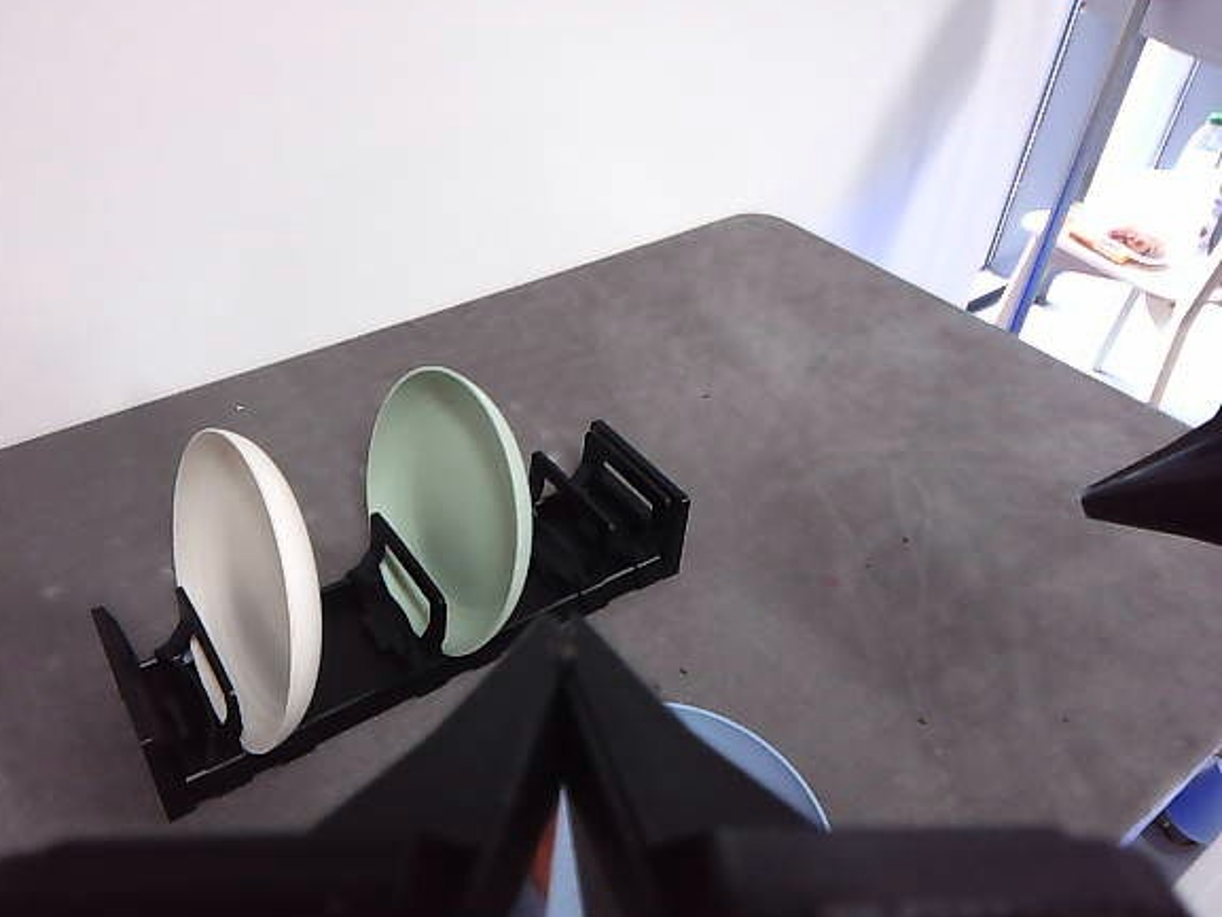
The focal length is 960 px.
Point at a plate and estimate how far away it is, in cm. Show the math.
Pixel: (244, 566)
Endpoints: (204, 430), (293, 728)
Span in the image = √((293 − 204)² + (728 − 430)²) = 311 px
True span ≈ 18.6 cm
Distance = focal length × true span / span in the image = 960 × 18.6 / 311 = 57.4 cm
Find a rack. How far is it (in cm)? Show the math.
Pixel: (608, 519)
Endpoints: (372, 515), (438, 685)
Span in the image = √((438 − 372)² + (685 − 515)²) = 182 px
True span ≈ 12.9 cm
Distance = focal length × true span / span in the image = 960 × 12.9 / 182 = 68.0 cm
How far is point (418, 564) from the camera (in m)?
0.656
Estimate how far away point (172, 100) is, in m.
0.757
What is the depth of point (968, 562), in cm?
78.2
